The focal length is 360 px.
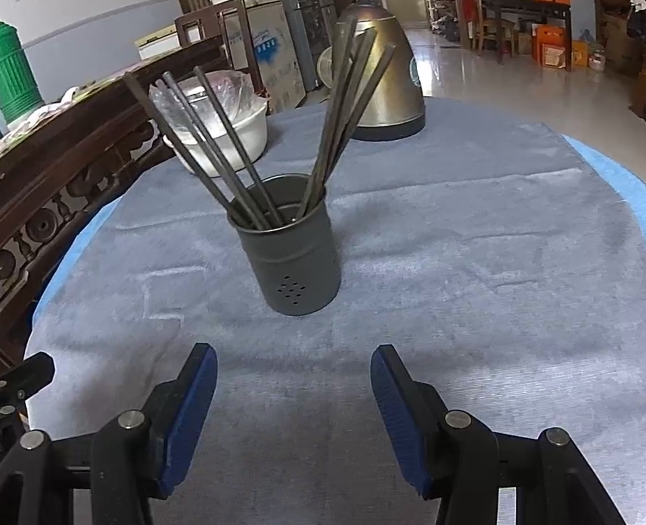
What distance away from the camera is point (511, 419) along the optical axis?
0.213 metres

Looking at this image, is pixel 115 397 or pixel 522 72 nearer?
pixel 115 397

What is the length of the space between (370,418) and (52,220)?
1.900 ft

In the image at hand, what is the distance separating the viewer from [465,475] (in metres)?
0.066

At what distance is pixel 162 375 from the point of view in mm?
290

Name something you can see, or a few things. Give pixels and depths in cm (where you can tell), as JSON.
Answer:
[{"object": "carved wooden sideboard", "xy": [25, 195], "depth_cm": 41.0}, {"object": "metal kettle", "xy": [386, 79]}, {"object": "grey metal utensil holder", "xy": [291, 247], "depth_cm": 26.5}, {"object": "round table", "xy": [487, 283], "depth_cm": 30.8}, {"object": "plastic-wrapped pot", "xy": [215, 127]}]

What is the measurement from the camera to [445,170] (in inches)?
18.07

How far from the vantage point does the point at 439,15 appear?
3.784 metres

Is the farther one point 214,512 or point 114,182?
point 114,182

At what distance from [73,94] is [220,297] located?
0.613m

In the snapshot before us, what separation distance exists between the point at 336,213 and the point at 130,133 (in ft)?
1.627

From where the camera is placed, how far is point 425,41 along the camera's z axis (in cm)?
383.1

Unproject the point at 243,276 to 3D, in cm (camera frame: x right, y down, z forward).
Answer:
(-8.4, 1.5, 37.0)

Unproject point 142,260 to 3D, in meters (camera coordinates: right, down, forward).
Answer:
(-0.235, -0.002, 0.424)

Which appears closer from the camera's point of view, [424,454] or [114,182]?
[424,454]

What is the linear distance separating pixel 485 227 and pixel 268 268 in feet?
0.791

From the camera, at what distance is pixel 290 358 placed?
28.6 cm

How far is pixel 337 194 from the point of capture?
17.95 inches
